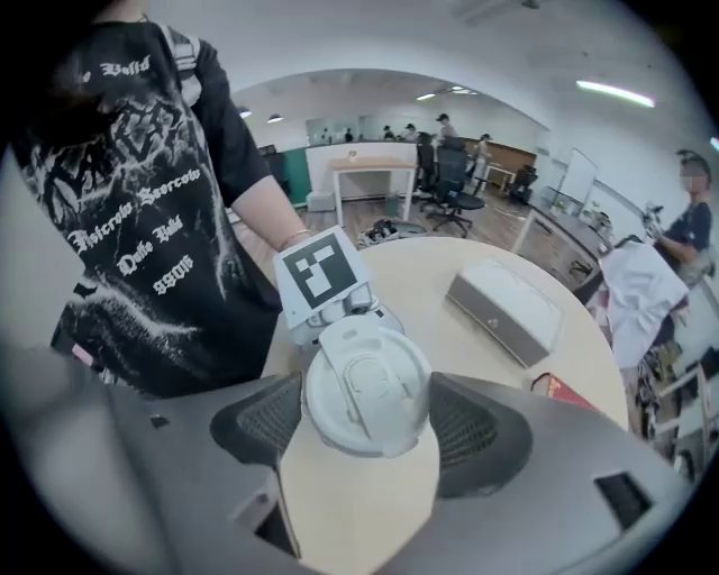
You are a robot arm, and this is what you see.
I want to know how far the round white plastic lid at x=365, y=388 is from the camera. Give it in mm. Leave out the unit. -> 86
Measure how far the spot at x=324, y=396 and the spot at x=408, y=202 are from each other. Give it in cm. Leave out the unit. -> 244.9
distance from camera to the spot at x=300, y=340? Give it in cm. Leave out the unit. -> 16.7
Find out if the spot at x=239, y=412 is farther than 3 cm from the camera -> Yes
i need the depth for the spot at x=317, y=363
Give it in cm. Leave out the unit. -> 9.7
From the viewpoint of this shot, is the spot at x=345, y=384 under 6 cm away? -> No
